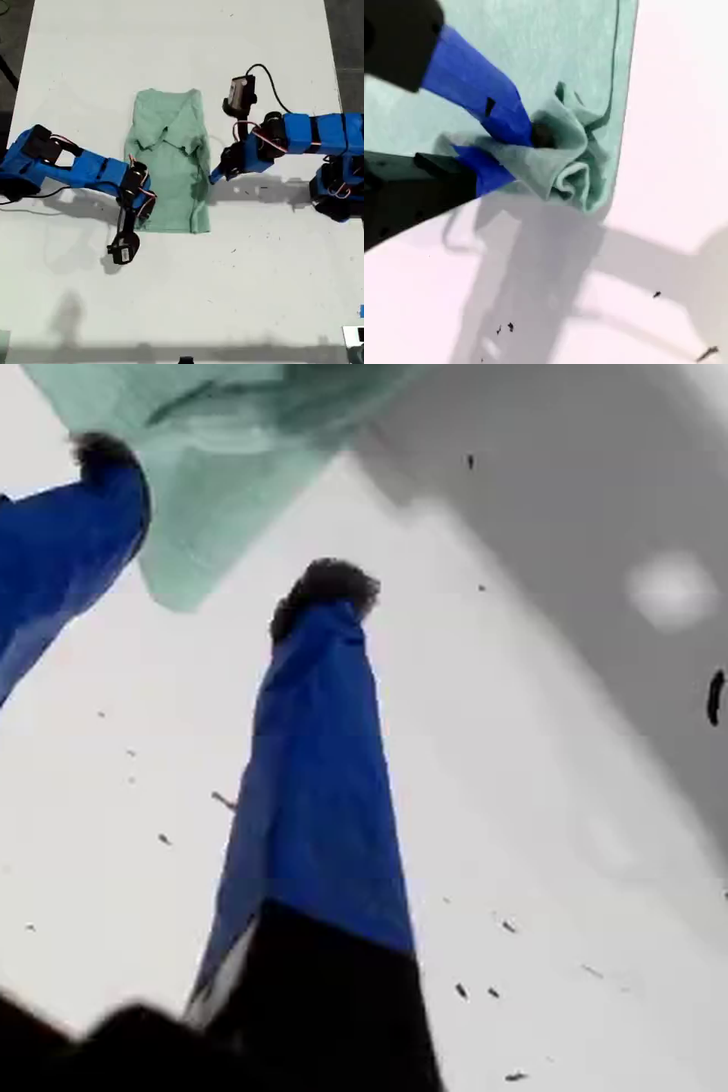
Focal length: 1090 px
Seen from the camera, pixel column 508, row 844 lies at a depth of 10.6 in.
Along the camera's viewing axis, pixel column 664, row 714 is 9.3 in out.
Straight-line distance, pixel column 508, row 844 to pixel column 221, row 476: 4.4 in.
Given pixel column 188, row 761 and pixel column 221, row 476, the farther one from the lens is pixel column 188, row 761.
Pixel column 230, row 496 has a depth from the camera of 10.1 in.
Between pixel column 230, row 496 and pixel column 664, row 714, the distance is 4.3 in.
The estimated depth of pixel column 428, row 761 from the camera is 10.6 in.
